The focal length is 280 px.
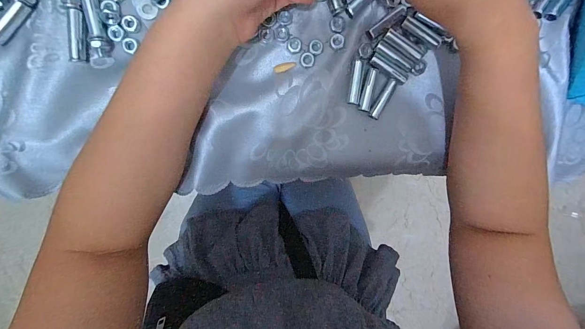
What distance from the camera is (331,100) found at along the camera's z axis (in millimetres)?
261

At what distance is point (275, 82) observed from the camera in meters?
0.26

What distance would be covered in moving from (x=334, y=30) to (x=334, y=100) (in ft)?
0.21

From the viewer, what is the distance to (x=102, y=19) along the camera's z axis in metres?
0.23

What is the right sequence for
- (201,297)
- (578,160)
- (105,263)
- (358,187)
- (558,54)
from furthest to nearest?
(358,187) > (201,297) > (578,160) > (558,54) > (105,263)

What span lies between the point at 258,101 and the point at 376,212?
932mm

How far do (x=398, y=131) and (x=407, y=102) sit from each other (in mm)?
29

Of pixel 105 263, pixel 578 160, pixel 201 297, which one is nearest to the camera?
pixel 105 263

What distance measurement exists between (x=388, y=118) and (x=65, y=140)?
0.961 ft

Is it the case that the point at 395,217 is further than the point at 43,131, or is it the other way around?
the point at 395,217

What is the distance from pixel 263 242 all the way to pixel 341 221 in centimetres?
13.0

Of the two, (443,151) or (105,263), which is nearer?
(105,263)

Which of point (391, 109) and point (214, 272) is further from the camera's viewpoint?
point (214, 272)

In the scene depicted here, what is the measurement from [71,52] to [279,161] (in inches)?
7.78

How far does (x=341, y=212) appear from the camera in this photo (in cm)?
46.4

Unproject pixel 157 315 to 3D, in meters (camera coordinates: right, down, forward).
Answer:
(-0.187, 0.209, 0.389)

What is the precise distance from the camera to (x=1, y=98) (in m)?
0.24

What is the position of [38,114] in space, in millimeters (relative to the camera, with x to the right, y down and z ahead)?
(-213, -42, 236)

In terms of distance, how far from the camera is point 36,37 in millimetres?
232

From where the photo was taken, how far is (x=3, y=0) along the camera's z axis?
0.735ft

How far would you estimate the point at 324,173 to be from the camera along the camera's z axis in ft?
0.95

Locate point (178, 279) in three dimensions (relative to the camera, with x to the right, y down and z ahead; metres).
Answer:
(-0.171, 0.173, 0.420)

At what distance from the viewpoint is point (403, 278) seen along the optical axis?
1123 millimetres
